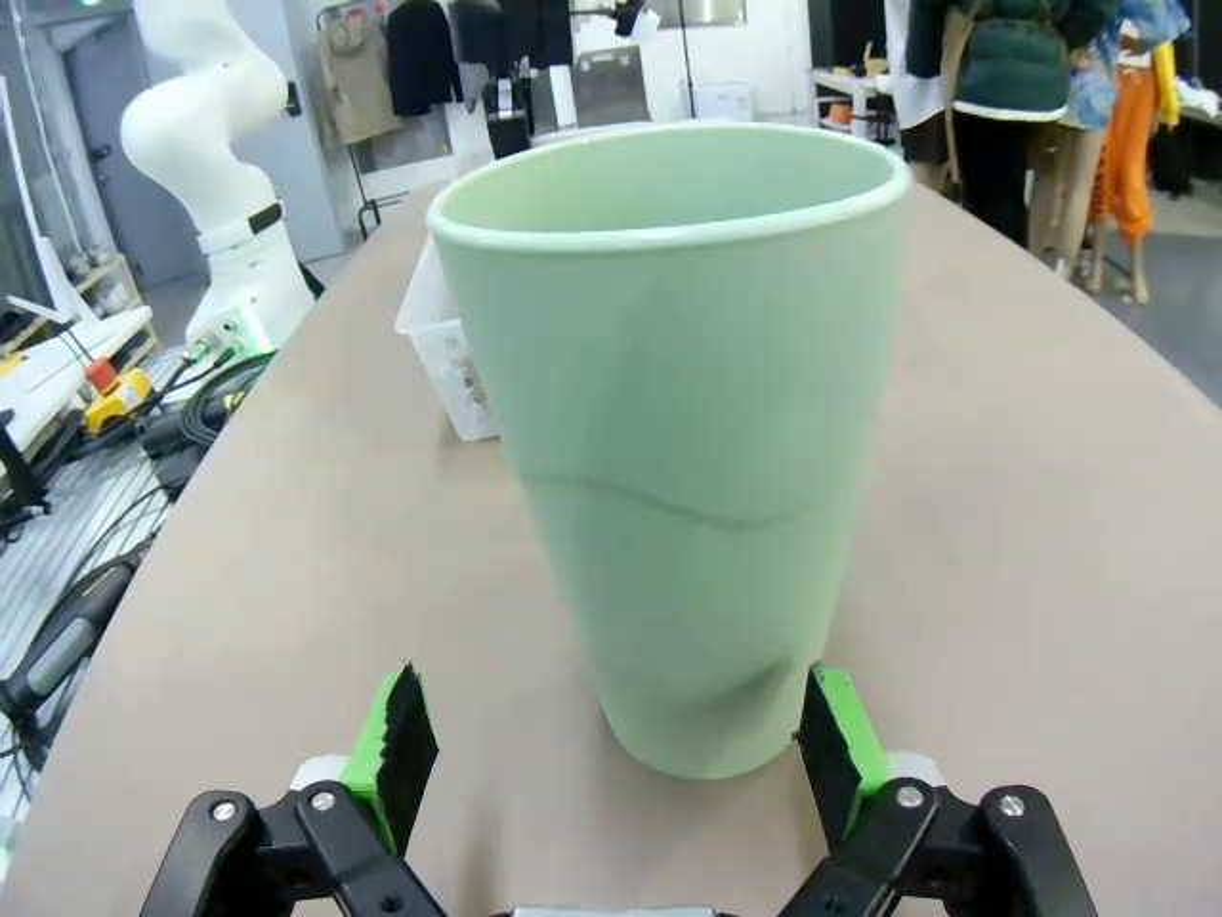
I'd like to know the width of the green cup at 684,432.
About 7.2 centimeters.
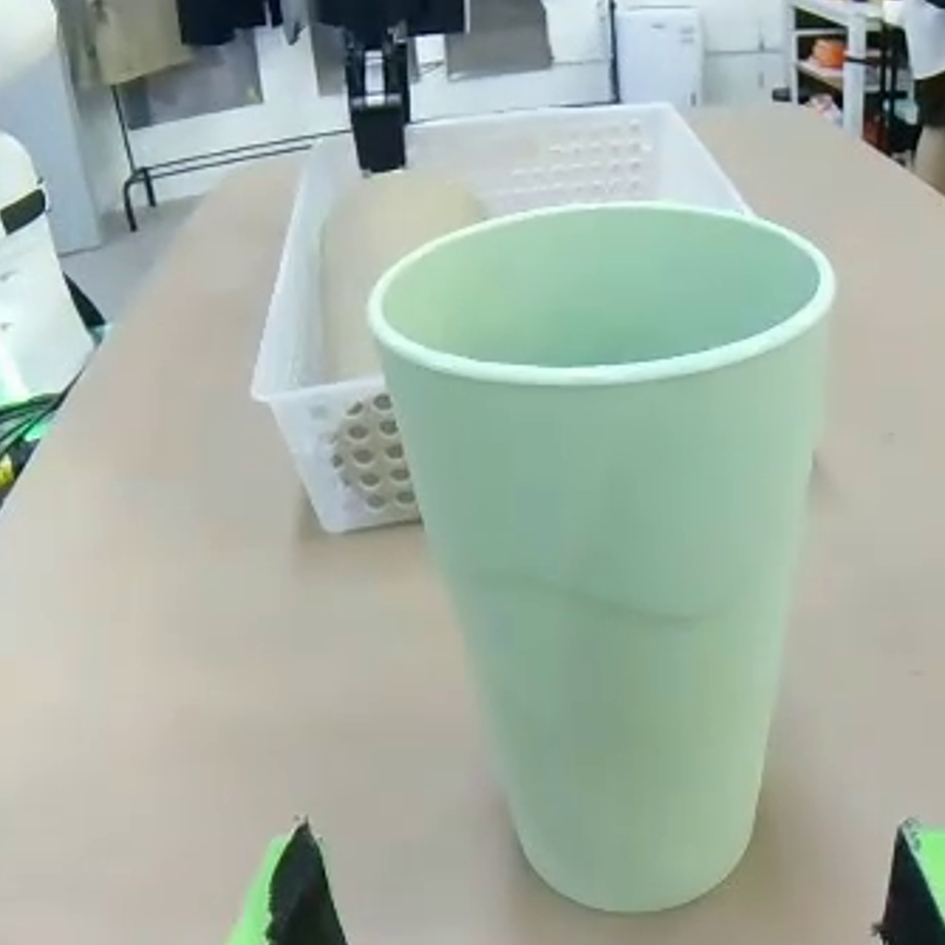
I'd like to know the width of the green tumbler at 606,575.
About 7.4 centimeters.
